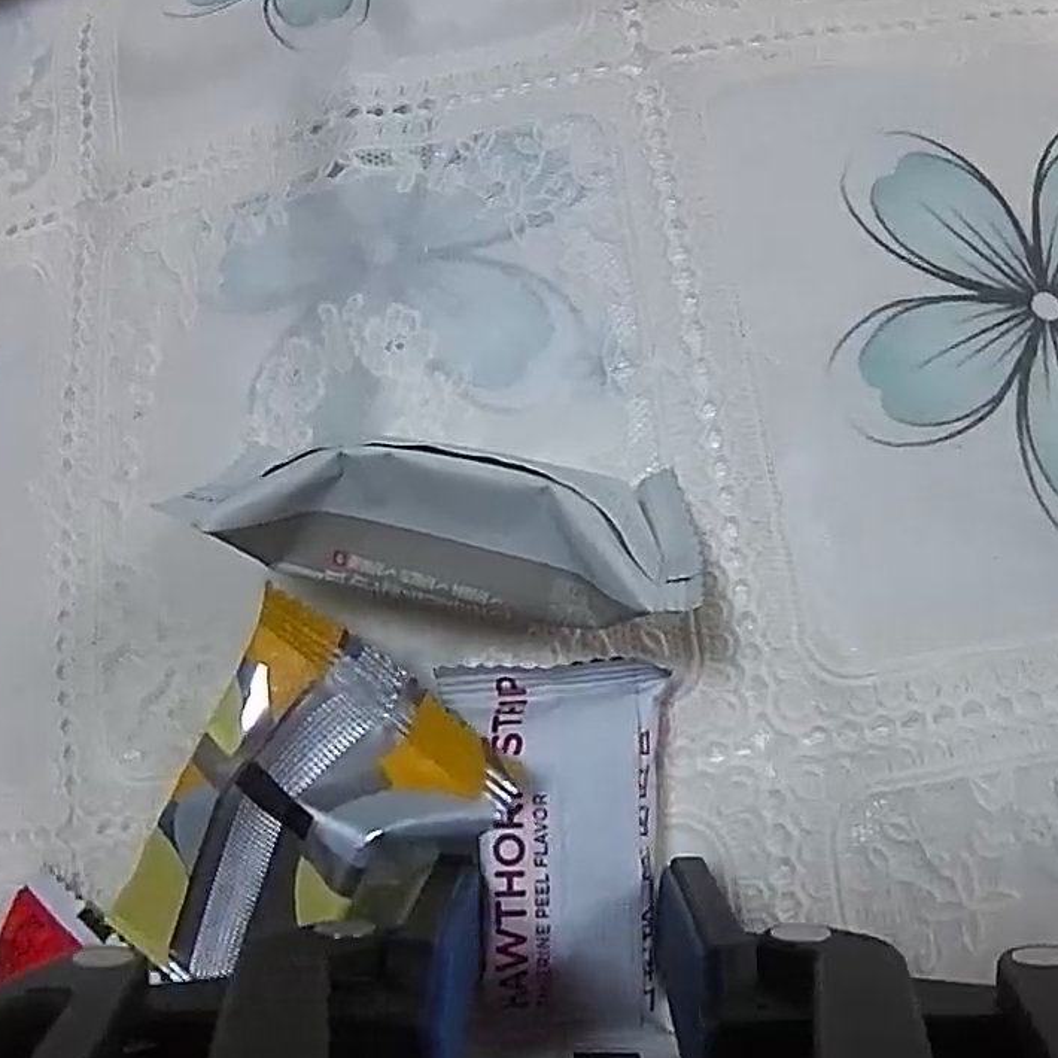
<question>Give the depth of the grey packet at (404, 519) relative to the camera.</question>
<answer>0.165 m.</answer>
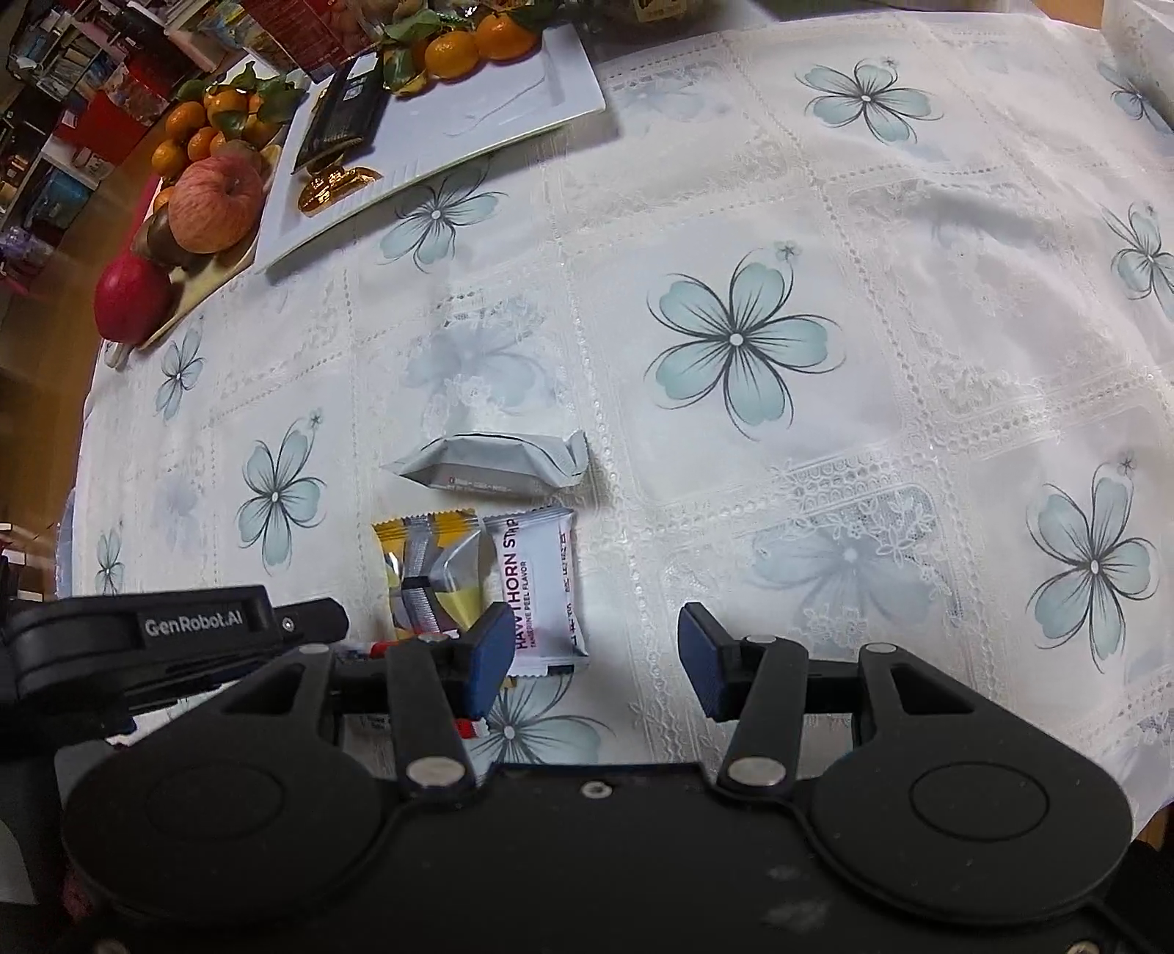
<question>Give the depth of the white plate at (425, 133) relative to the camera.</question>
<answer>0.300 m.</answer>
